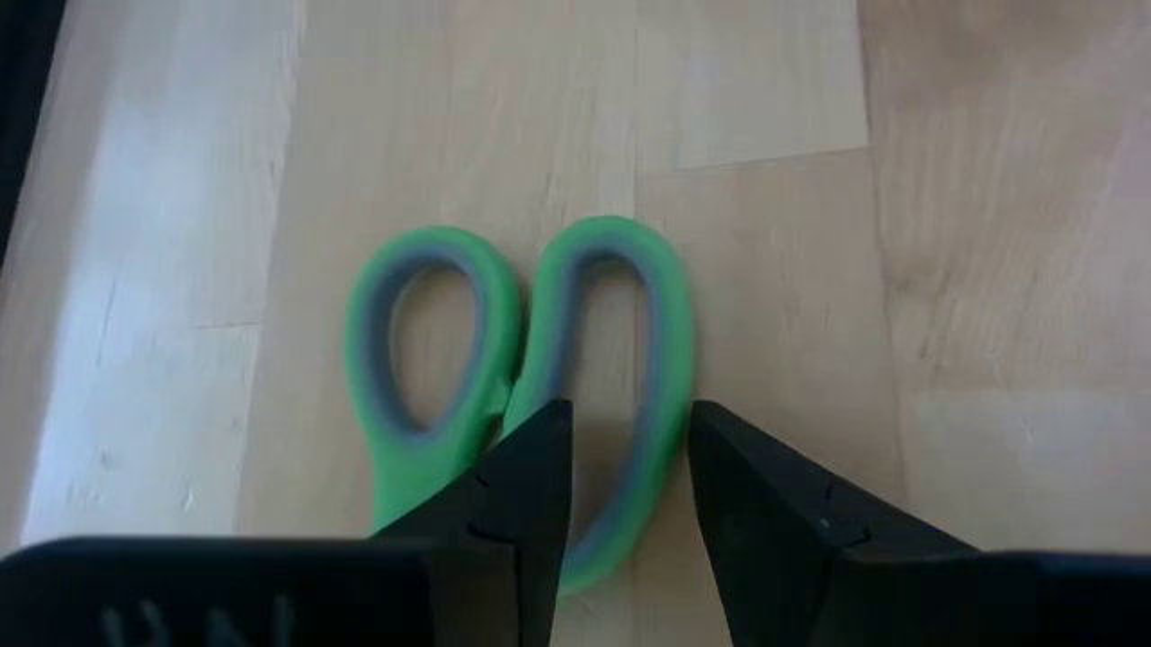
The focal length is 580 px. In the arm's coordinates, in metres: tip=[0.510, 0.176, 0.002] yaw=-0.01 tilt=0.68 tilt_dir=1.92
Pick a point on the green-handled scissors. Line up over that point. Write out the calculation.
Green-handled scissors: pixel (504, 351)
Going straight down, the gripper lands at: (634, 431)
Error right in the image ≈ -0.021 m
Error up in the image ≈ 0.014 m
Image right, in the arm's axes = (cos(yaw), sin(yaw)) = (cos(-0.01), sin(-0.01)) = (1.000, -0.010)
Image up, in the arm's axes = (-sin(yaw), cos(yaw)) = (0.010, 1.000)
Move = error right * image right + error up * image up = -0.021 * (1.000, -0.010) + 0.014 * (0.010, 1.000) = (-0.021, 0.014) m
New position = tip + move = (0.510, 0.176) + (-0.021, 0.014) = (0.489, 0.190) m
Distance to move = sqrt((-0.021)^2 + 0.014^2) = 0.025 m
Lined up before moving (within 0.02 m)? 0.025 >= 0.02, so no
